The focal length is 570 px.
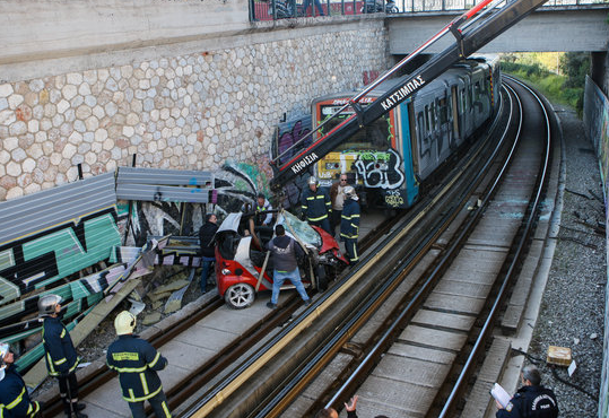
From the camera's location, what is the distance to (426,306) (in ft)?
33.0

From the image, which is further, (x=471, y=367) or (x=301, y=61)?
(x=301, y=61)

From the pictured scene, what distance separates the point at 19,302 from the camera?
848 cm

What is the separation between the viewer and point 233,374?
775cm

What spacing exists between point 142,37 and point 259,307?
5.51 meters

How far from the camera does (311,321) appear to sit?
30.3ft

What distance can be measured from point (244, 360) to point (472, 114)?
47.3 feet

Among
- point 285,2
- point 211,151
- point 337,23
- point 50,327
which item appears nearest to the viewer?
point 50,327

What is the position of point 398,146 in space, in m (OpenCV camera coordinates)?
(2.15, -1.44, 12.94)

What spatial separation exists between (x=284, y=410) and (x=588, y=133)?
20721 mm

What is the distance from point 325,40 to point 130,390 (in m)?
14.4

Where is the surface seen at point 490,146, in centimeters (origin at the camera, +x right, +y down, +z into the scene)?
(743, -251, 2248)

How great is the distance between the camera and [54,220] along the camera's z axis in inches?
353

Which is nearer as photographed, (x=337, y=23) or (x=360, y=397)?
(x=360, y=397)

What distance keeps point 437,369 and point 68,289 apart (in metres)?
5.89

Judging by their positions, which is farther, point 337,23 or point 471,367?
point 337,23

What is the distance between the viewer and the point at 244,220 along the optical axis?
10.6 meters

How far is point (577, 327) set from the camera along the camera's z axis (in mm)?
8931

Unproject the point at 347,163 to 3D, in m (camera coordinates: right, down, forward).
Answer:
(1.03, -1.10, 13.52)

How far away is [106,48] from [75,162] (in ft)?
7.10

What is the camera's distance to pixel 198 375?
8218 mm

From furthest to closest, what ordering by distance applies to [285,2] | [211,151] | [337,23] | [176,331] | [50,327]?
1. [337,23]
2. [285,2]
3. [211,151]
4. [176,331]
5. [50,327]

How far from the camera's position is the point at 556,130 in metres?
24.9
